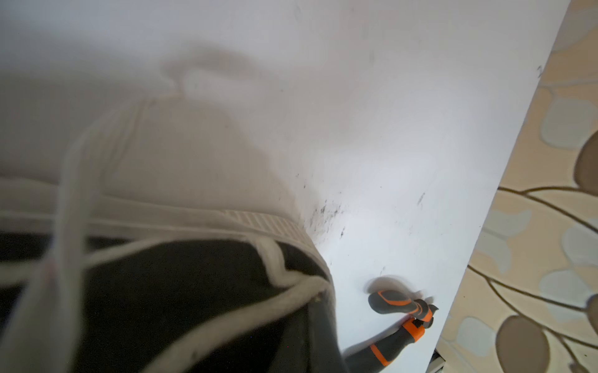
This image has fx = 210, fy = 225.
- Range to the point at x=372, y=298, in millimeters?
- 204 millimeters
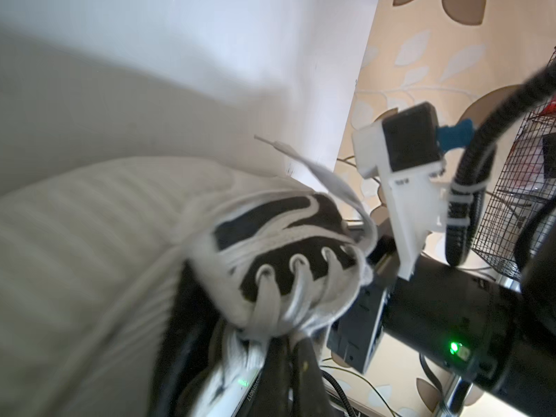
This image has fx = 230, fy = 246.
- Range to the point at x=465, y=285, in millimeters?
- 148 millimeters
